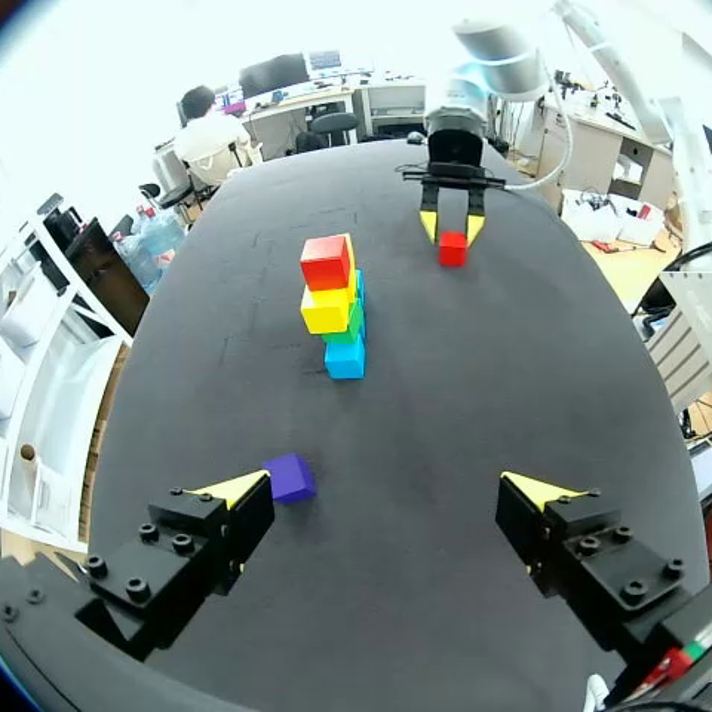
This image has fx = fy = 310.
Quick one: depth of the yellow cube near (325,307)? Use a full sentence.
Answer:
From where the picture was taken, the yellow cube near (325,307) is about 0.223 m away.
How wide does the yellow cube near (325,307) measure? Use a full sentence.
Answer:
To grasp the yellow cube near (325,307), the gripper must open about 0.037 m.
How far away from the viewer does the red cube near (325,260) sit? Use a full sentence.
Answer:
Measured from the camera, the red cube near (325,260) is 0.207 m away.
Work out how far the green cube near (347,337) is from the red cube near (325,260). Use a full sentence.
Answer:
Measured point to point, the green cube near (347,337) and the red cube near (325,260) are 0.075 m apart.
